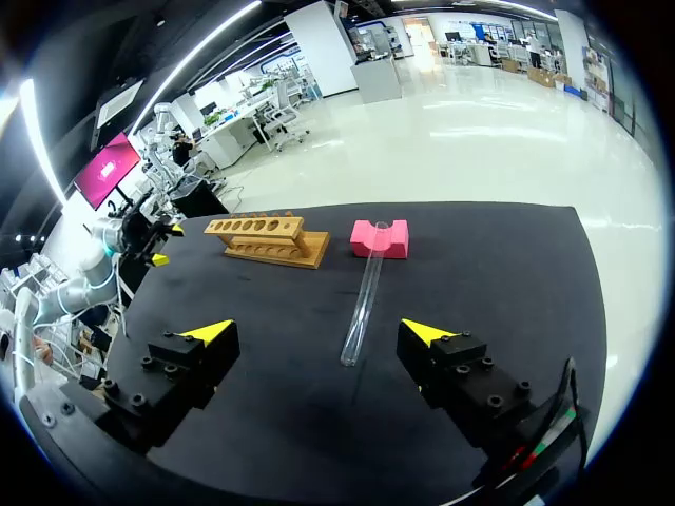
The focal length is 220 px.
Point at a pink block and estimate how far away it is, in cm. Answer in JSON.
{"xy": [392, 242], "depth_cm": 29.0}
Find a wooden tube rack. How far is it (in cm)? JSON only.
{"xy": [254, 232], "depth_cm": 34.2}
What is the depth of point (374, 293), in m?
0.293
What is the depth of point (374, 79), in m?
2.794
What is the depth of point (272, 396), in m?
0.243
